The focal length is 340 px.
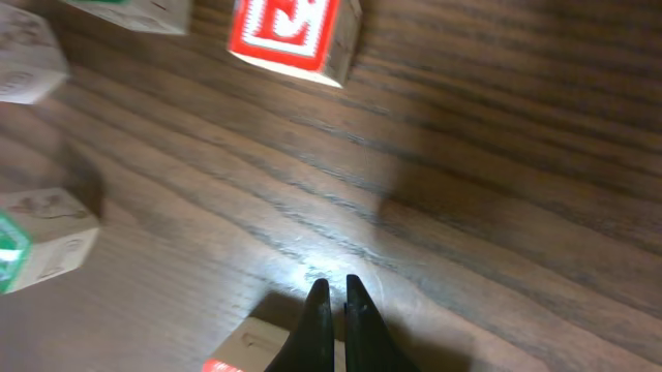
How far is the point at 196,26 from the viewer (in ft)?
0.441

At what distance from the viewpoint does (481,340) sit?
4.72 inches

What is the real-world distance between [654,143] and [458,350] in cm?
9.2

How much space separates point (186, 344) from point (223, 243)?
0.173 feet

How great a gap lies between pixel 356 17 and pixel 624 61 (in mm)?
84

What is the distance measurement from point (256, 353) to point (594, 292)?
0.381 feet

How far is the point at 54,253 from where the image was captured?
0.140 metres

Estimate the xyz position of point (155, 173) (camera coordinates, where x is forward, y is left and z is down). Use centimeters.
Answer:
(14.6, 7.5, -0.5)

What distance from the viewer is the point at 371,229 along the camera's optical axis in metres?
0.125

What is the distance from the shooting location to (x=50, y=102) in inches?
6.14

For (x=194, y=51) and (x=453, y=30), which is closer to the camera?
(x=453, y=30)

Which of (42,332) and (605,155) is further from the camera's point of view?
(42,332)

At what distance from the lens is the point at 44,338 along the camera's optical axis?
17.2 cm

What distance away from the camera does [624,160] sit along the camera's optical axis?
10.4 cm

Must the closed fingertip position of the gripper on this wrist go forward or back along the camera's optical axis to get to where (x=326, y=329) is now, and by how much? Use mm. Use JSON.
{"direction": "back", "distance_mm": 28}

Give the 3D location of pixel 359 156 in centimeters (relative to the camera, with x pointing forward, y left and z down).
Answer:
(12.4, -1.2, -1.0)

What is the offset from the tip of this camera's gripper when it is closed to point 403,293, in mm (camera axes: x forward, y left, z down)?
(30, -29, 6)

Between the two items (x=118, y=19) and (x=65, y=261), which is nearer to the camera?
(x=118, y=19)

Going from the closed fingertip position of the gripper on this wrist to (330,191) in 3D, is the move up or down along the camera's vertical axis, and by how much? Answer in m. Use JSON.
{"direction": "up", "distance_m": 0.032}

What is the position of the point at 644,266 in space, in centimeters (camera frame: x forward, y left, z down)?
(10.6, -10.1, 2.6)

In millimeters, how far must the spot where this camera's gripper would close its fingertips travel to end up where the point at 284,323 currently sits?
52

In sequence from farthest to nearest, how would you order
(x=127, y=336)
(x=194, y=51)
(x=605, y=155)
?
(x=127, y=336) → (x=194, y=51) → (x=605, y=155)

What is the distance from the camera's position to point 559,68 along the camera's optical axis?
10.6cm

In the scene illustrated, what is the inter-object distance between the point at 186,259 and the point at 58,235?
0.170ft

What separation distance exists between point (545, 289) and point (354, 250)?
6.7cm

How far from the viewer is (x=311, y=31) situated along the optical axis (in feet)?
0.305

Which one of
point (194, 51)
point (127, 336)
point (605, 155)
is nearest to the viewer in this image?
point (605, 155)
